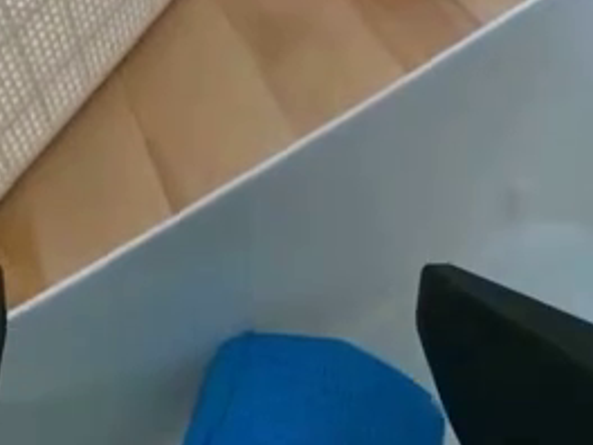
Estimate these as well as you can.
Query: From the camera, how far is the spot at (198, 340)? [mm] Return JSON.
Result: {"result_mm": 162}
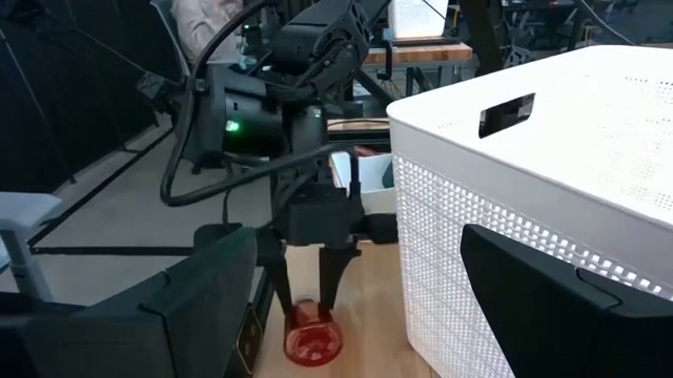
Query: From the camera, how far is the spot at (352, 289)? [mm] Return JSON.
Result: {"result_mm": 366}
